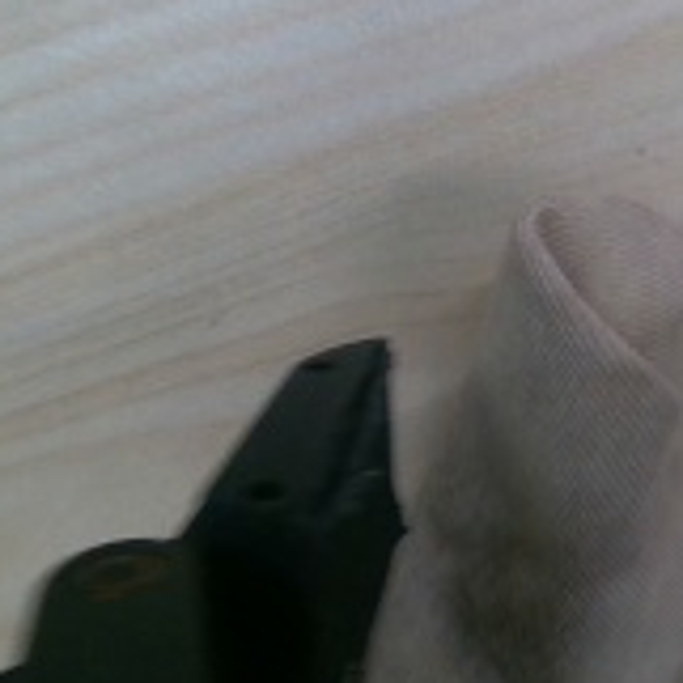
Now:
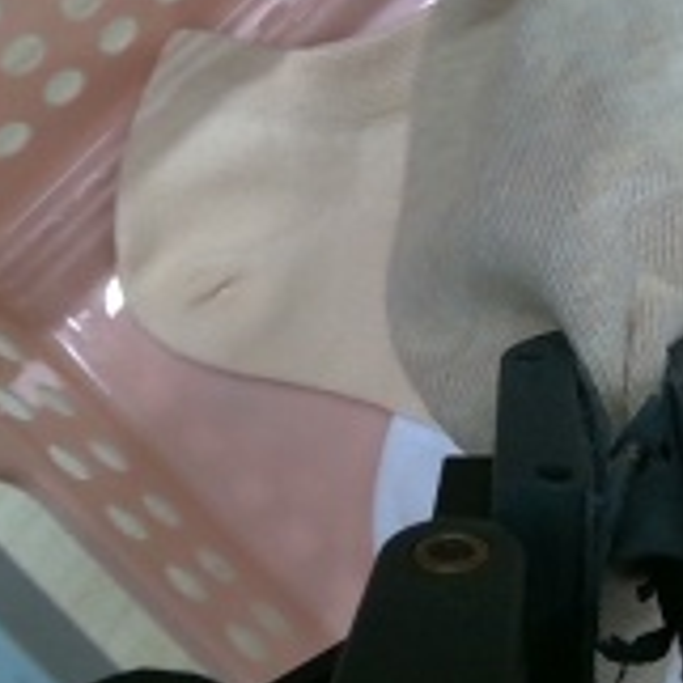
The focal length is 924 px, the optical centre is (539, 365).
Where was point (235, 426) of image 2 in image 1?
out of view
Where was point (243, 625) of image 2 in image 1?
out of view
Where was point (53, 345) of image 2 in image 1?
out of view
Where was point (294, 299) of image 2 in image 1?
out of view
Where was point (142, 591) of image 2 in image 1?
out of view
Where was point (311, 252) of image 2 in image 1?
out of view
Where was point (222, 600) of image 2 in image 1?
out of view
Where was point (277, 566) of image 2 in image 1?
out of view
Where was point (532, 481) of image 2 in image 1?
on the gripper
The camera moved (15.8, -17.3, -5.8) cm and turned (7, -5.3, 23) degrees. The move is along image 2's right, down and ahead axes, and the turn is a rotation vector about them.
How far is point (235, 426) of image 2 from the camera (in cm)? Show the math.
In image 1: out of view, so can't triangulate
Depth by eye ≈ 20.1 cm
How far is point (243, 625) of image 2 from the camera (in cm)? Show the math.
In image 1: out of view, so can't triangulate
Depth by eye ≈ 17.3 cm
